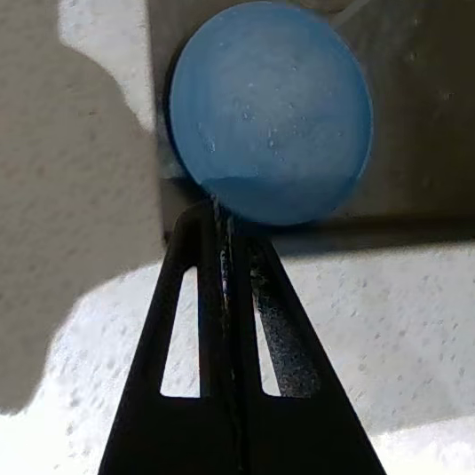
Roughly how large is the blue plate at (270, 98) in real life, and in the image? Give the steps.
True size ~ 19.9 cm
Opposite edges: (270, 2), (270, 224)
Apparent size = 224 - 2 = 222 px
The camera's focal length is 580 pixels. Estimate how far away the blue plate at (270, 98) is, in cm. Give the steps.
Depth = focal length * true size / apparent size = 580 * 19.9 / 222 = 52.0 cm
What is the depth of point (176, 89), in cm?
50.1
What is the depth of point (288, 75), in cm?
52.4
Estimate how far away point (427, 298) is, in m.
0.323
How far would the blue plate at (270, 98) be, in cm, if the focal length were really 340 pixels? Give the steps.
Depth = focal length * true size / apparent size = 340 * 19.9 / 222 = 30.5 cm
